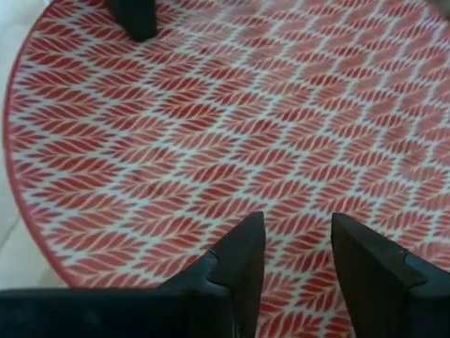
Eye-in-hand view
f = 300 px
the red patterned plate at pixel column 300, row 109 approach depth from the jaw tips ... 4.3 cm.
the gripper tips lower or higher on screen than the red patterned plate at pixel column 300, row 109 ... Lower.
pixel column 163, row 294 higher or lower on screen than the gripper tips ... Lower.
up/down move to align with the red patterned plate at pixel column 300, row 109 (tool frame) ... Up 3.5 cm.
